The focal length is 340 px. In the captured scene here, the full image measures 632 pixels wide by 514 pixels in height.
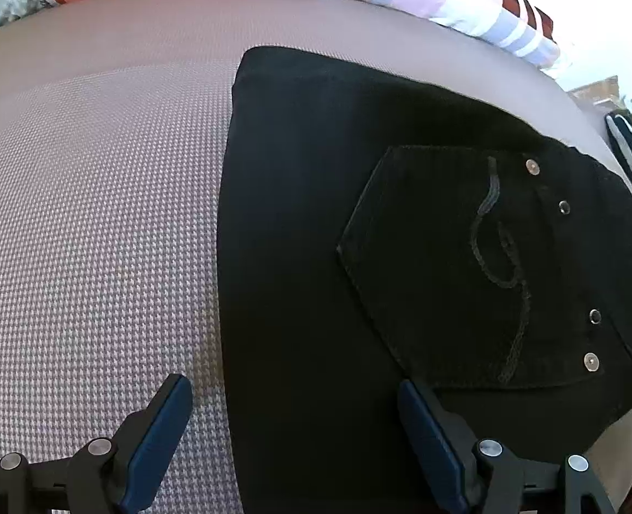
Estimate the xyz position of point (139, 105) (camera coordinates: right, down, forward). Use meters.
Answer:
(-0.111, -0.102, 0.180)

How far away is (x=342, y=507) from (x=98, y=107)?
0.26 metres

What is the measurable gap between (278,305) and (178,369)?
47 mm

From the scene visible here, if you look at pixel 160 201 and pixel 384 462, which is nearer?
pixel 384 462

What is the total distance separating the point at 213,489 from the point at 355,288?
9.4 cm

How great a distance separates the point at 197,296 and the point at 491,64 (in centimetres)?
50.1

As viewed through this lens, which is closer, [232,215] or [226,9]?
[232,215]

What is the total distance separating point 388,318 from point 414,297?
14mm

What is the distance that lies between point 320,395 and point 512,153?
0.538 feet

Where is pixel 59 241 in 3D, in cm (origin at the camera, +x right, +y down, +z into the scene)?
(-12.2, -1.0, 12.7)

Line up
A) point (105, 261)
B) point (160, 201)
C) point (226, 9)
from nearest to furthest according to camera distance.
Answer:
point (105, 261) < point (160, 201) < point (226, 9)

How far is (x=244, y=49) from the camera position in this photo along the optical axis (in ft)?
0.77

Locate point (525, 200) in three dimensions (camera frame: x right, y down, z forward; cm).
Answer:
(11.2, -3.3, 15.4)

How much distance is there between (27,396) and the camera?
0.09m

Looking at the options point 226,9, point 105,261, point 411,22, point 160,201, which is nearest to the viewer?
point 105,261

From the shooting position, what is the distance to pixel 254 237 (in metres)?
0.13

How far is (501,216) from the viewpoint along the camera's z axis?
148 millimetres

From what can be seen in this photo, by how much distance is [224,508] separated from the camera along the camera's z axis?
3.73 inches

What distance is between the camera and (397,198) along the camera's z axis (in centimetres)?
14.3

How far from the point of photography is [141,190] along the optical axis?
5.93 inches

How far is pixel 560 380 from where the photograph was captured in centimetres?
12.2

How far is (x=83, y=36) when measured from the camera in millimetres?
219

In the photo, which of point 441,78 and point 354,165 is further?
point 441,78
